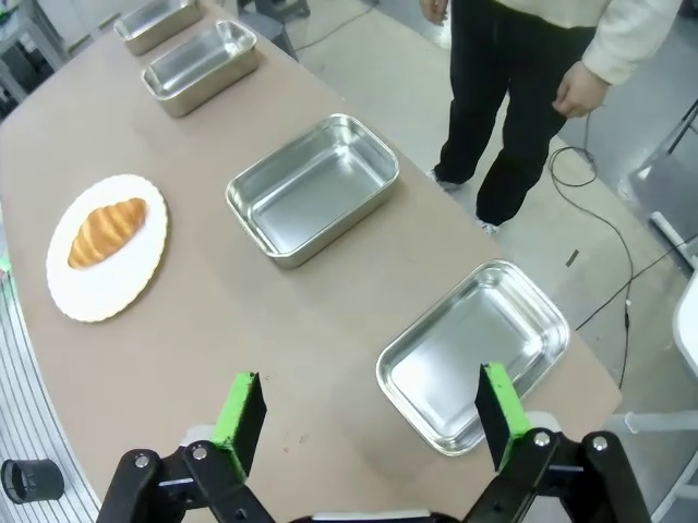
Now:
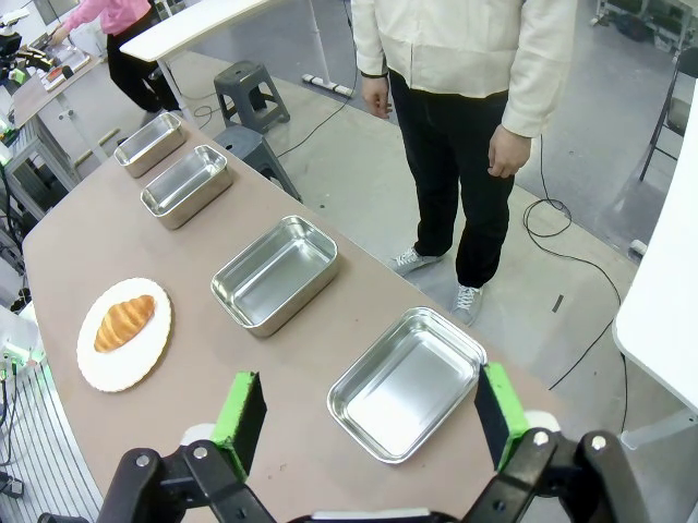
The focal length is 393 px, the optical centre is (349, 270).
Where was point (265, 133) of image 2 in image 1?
[283, 24]
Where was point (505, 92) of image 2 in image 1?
[592, 28]
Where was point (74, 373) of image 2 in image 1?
[42, 293]
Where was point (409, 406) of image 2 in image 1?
[466, 379]
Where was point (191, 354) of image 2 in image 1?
[190, 279]
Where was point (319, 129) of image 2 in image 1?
[340, 29]
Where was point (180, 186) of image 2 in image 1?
[191, 67]
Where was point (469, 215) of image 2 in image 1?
[509, 147]
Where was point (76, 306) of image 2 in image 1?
[51, 207]
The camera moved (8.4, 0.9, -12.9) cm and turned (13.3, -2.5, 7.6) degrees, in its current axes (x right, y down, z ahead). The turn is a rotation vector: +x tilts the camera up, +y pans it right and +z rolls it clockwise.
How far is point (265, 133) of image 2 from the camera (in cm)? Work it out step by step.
In image 1: (283, 24)
Lens distortion: too large to triangulate
Estimated depth ≈ 236.8 cm
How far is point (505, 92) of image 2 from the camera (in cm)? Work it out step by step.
In image 1: (592, 28)
Lens distortion: too large to triangulate
Estimated depth ≈ 72.1 cm
